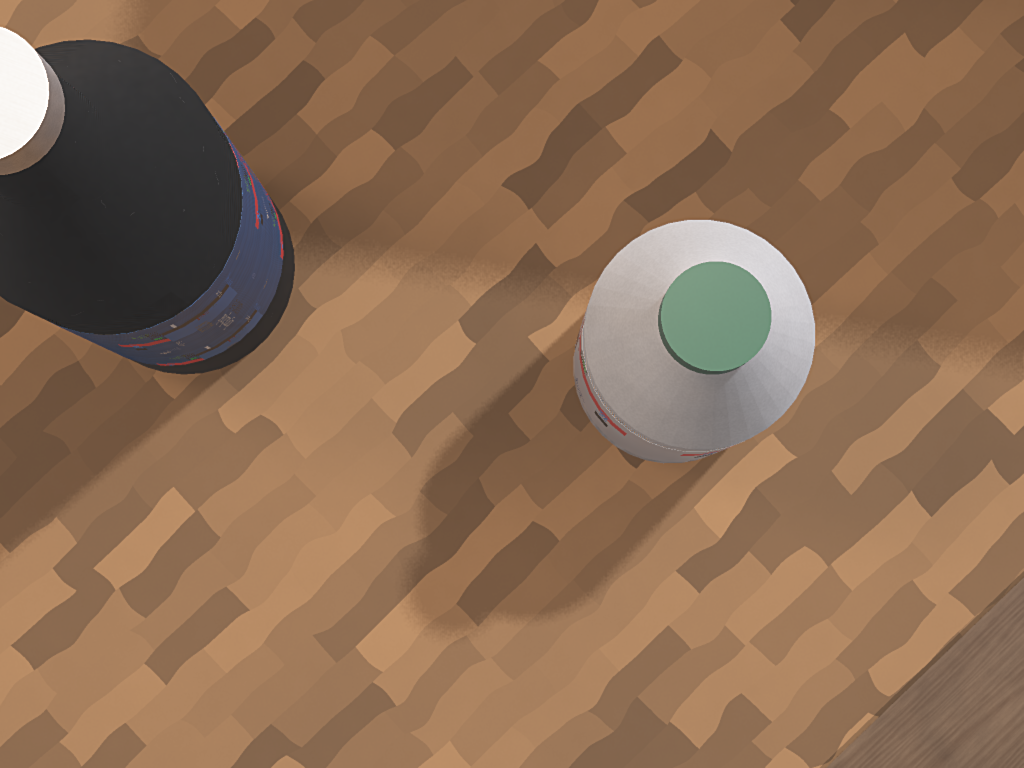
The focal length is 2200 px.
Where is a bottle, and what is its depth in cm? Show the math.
Location: (692, 342)
Edge pixels: (587, 308), (805, 381)
Size in the image = sqrt((805 - 587)^2 + (381 - 308)^2) = 230 px
True size: about 6.7 cm
Depth = focal length * true size / size in the image = 2200 * 6.7 / 230 = 64.1 cm
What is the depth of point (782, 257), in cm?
64.9
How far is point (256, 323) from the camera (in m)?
0.73
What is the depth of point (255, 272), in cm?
67.4
